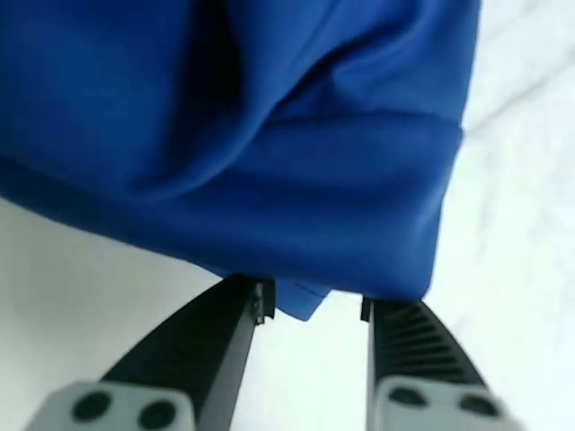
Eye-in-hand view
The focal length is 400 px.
By my estimate, the spot at pixel <467, 248> is 0.125 meters from the camera.
The estimated distance from the spot at pixel <190, 286> to the spot at pixel <436, 379> is 0.080 meters.
The distance between the lens and the spot at pixel <436, 379> is 0.082 meters.
The distance between the lens and the spot at pixel <215, 409> is 0.084 meters.
The spot at pixel <190, 286> has a depth from the camera of 0.131 meters.
From the viewpoint of this photo, the spot at pixel <101, 241> is 0.126 meters away.
From the lens, the spot at pixel <561, 101> is about 0.111 meters away.
Between the spot at pixel <561, 101> and the spot at pixel <215, 409>, the distance is 0.117 meters.
